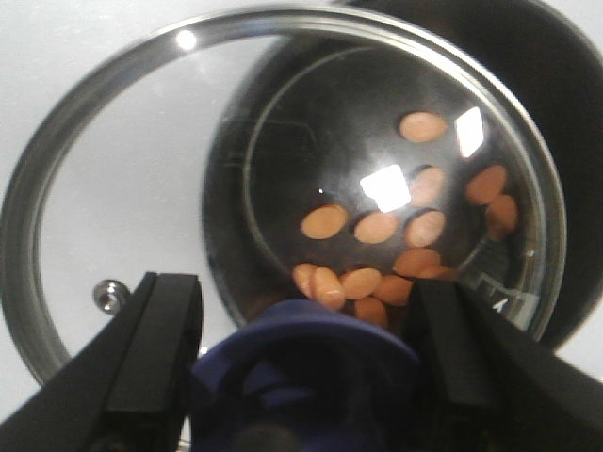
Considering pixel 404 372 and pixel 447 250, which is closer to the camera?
pixel 404 372

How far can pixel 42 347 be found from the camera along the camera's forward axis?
0.505 ft

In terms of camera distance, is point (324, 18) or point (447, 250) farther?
point (447, 250)

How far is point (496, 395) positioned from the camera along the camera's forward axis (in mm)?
78

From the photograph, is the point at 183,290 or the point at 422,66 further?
the point at 422,66

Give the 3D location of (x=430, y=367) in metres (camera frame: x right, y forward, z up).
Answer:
(0.024, 0.086, -0.030)

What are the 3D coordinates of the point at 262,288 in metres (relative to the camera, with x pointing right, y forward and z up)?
(-0.022, 0.255, -0.046)

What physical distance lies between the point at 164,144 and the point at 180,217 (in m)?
0.041

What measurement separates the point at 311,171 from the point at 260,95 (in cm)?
5.1

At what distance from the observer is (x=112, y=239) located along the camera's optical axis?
0.845 ft

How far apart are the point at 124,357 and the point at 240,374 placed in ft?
0.068

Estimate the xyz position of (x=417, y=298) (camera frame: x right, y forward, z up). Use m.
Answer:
(0.026, 0.105, -0.021)

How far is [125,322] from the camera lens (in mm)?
92

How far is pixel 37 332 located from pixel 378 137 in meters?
0.170

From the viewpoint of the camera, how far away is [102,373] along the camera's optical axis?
76 mm

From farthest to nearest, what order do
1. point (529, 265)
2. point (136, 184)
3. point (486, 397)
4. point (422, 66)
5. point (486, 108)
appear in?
point (136, 184)
point (422, 66)
point (529, 265)
point (486, 108)
point (486, 397)

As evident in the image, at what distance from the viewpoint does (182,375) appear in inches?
3.31

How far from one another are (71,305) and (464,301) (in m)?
0.229

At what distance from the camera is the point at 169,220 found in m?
0.259

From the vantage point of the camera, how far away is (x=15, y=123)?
24.5 cm

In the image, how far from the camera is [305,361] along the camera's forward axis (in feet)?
0.288

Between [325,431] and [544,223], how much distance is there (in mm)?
144

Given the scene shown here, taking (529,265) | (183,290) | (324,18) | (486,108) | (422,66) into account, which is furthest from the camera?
(422,66)
